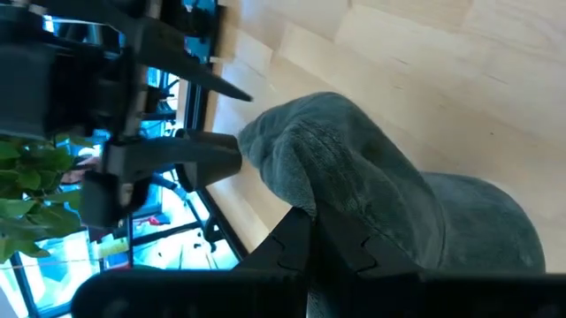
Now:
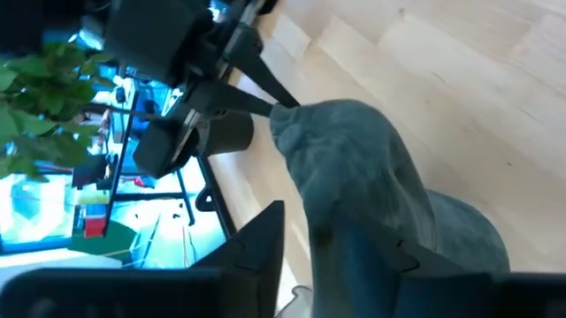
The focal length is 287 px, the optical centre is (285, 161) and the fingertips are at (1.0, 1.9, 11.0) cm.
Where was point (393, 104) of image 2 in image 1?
[364, 98]
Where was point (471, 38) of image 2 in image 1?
[423, 15]
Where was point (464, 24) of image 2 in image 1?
[412, 2]
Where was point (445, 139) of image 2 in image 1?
[423, 121]
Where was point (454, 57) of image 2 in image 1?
[411, 38]
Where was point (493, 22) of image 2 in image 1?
out of view
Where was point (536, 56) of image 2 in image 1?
[490, 19]
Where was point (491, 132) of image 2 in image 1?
[465, 104]
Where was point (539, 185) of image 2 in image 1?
[525, 148]
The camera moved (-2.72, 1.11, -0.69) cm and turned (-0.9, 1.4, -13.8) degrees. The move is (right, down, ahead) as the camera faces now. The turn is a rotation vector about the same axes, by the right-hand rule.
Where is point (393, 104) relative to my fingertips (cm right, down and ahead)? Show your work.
Match in image 1: (364, 98)
Lens distortion: small
Corrected for the turn = (364, 98) rotated by (0.9, -1.4, 13.8) degrees = (370, 114)
Shift in x = 370 - 393 = -23 px
Pixels from centre = 370 - 285 = 85 px
Depth = (focal length × move right - pixels from centre × move ahead) / shift = (287 × (-2.72) - 85 × (-0.69)) / (-23) = (-780.64 - (-58.65)) / (-23) = -721.99 / (-23) = 31.4 cm
Right of the camera = (x - centre x) × depth / focal length = (393 - 285) × 31.4 / 287 = 11.8 cm
Down from the camera = (y - centre y) × depth / focal length = (104 - 161) × 31.4 / 287 = -6.2 cm
From the fingertips = (right, down, depth) - fingertips = (11.8, -6.2, 31.4) - (1.0, 1.9, 11.0) = (10.8, -8.1, 20.4) cm
Between the fingers? no
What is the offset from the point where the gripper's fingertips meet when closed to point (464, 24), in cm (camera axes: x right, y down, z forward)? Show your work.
Match in image 1: (412, 2)
Lens distortion: small
Corrected for the turn = (412, 2) rotated by (0.9, -1.4, 13.8) degrees = (439, 32)
Shift in x = 439 - 464 = -25 px
Pixels from centre = 439 - 285 = 154 px
Depth = (focal length × move right - pixels from centre × move ahead) / shift = (287 × (-2.72) - 154 × (-0.69)) / (-25) = (-780.64 - (-106.26)) / (-25) = -674.38 / (-25) = 27.0 cm
Right of the camera ≈ 17.1 cm
Down from the camera ≈ -13.1 cm
From the fingertips = (right, down, depth) - fingertips = (17.1, -13.1, 27.0) - (1.0, 1.9, 11.0) = (16.1, -15.0, 16.0) cm
Between the fingers? no
